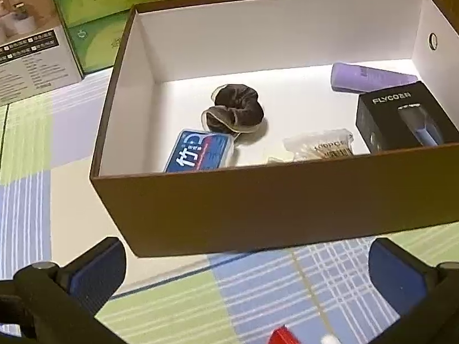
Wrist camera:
If the camera photo were rotated 360 degrees, which side of the lilac tube @ (369, 77) would the dark scrunchie @ (237, 115) appear on: left or right? Format: JSON
=> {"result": "left"}
With the camera turning leftward, would whatever is at the centre of the current view leave the shot later or earlier than the black FLYCO carton @ (406, 124)? Format: JSON
=> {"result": "later"}
To move the brown storage box @ (313, 200) away from the middle of the image, do I slide it right or left? Format: JSON
=> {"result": "right"}
If a sheet slid horizontally across the camera's lens and covered the lilac tube @ (369, 77) before the blue-labelled packet @ (200, 152), which side did it come in from, left or right? Format: JSON
=> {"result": "right"}
